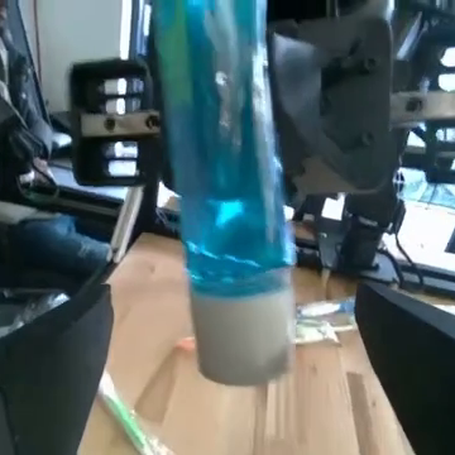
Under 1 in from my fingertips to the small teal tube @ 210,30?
no

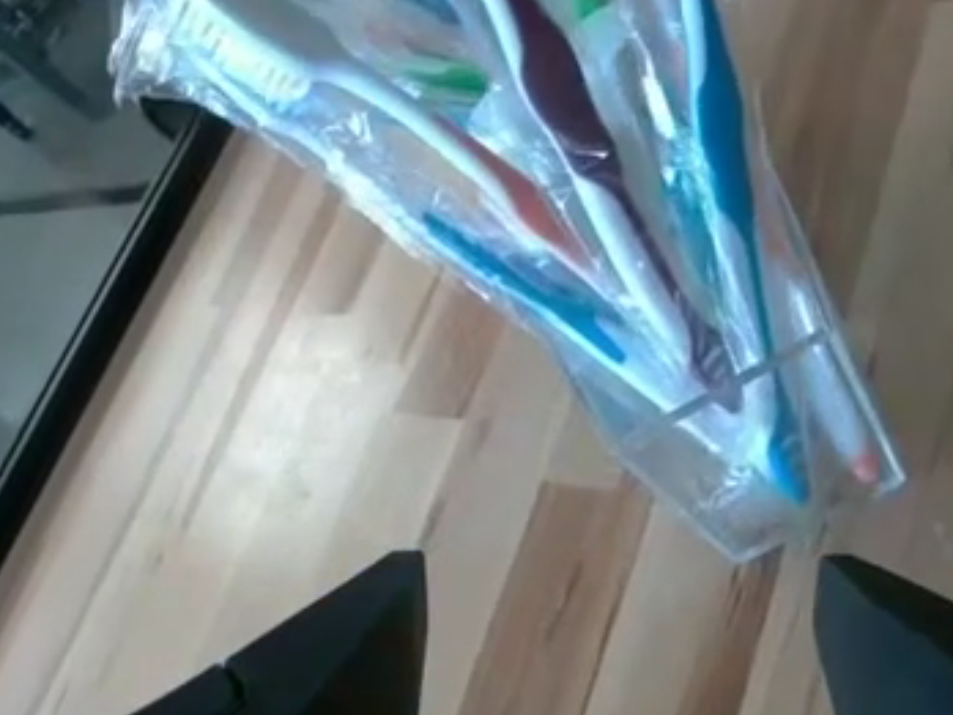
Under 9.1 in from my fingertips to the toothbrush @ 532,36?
yes

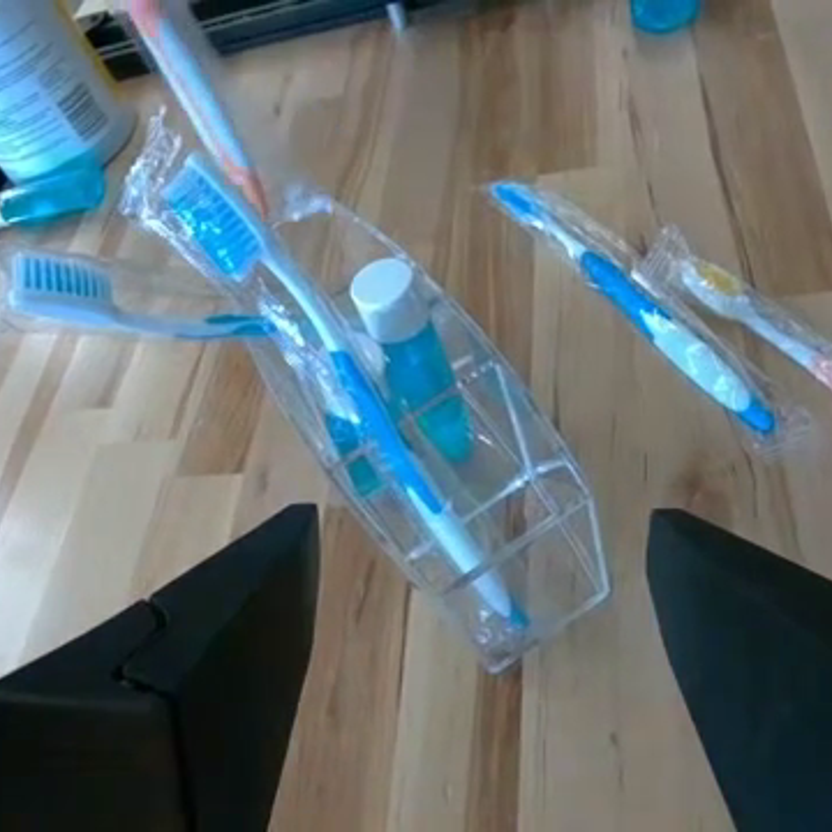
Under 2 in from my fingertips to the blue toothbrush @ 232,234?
no

